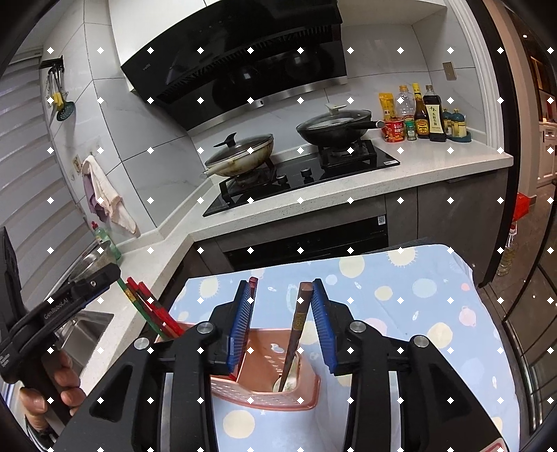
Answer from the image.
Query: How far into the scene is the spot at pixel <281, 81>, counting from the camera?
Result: ~82.8 cm
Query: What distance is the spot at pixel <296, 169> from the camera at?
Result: ~90.0 cm
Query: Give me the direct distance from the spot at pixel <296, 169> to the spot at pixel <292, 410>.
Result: ~85.6 cm
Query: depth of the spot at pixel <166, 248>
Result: ~69.1 cm
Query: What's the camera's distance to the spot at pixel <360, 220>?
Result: ~65.7 cm
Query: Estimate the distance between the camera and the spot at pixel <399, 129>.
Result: ~80.8 cm
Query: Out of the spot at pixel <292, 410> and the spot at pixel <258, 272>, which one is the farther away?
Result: the spot at pixel <258, 272>
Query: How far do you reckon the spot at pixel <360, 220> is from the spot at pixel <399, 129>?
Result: ~55.6 cm
